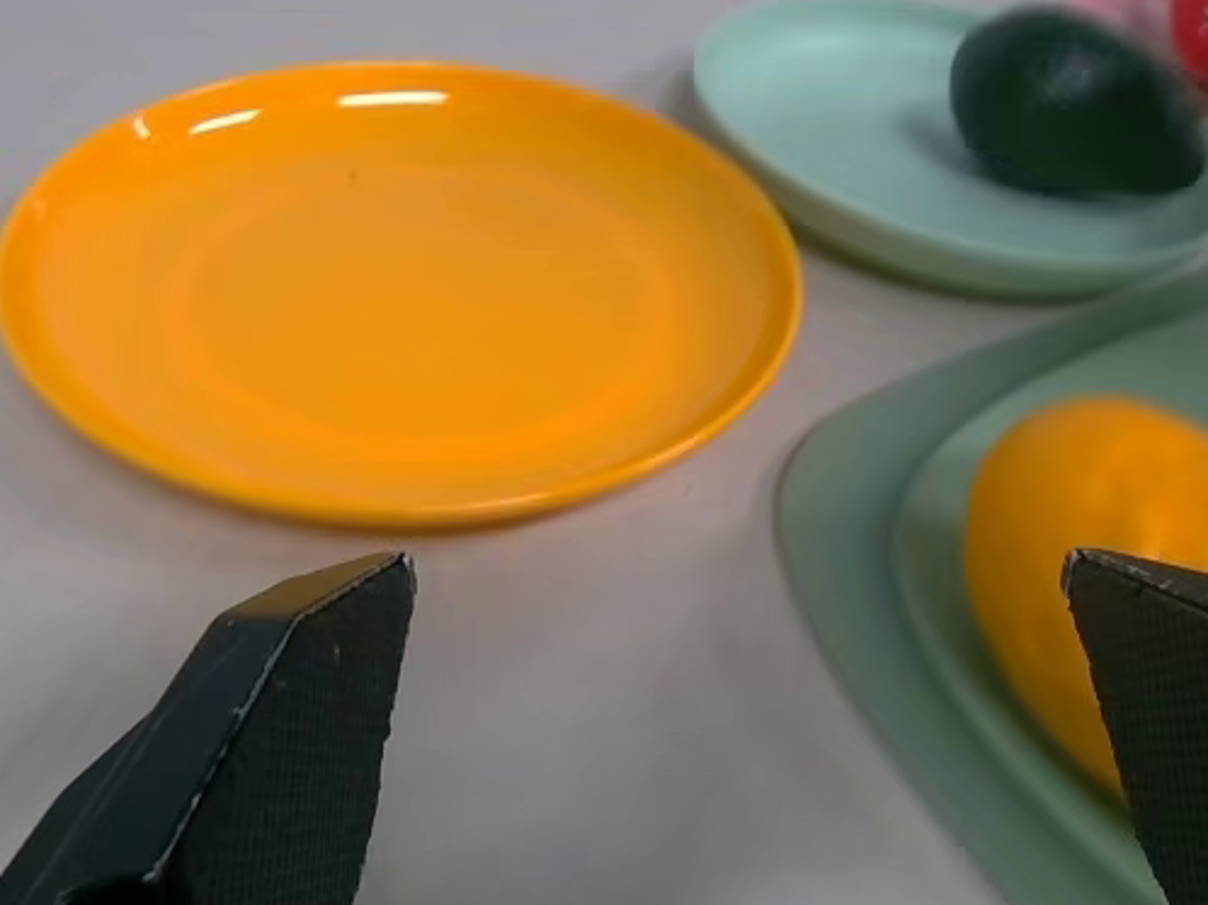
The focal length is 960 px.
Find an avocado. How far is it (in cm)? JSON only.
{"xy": [1061, 107], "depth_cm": 31.0}
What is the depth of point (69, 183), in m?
0.250
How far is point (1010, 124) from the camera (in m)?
0.318
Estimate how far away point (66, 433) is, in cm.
21.1
